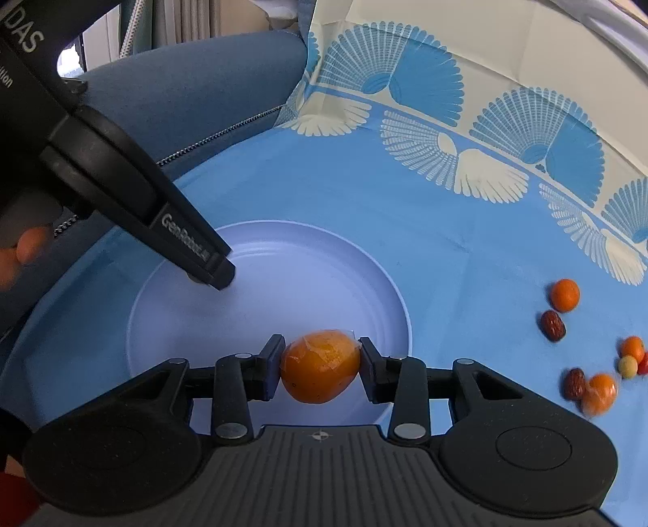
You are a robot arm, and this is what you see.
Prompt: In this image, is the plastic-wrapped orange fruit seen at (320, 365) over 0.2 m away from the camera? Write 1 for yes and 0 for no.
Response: 0

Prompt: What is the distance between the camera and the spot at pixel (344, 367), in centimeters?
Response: Seen from the camera, the spot at pixel (344, 367) lies at a depth of 11.7 cm.

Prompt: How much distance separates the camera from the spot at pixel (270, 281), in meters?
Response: The spot at pixel (270, 281) sits 0.243 m from the camera.

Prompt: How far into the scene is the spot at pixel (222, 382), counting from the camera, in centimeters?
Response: The distance from the camera to the spot at pixel (222, 382) is 7.9 cm.

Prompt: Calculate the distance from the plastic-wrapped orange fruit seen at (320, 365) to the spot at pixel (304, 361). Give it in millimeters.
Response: Between the plastic-wrapped orange fruit seen at (320, 365) and the spot at pixel (304, 361), the distance is 7 mm.

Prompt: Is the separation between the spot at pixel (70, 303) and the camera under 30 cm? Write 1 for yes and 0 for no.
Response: 1

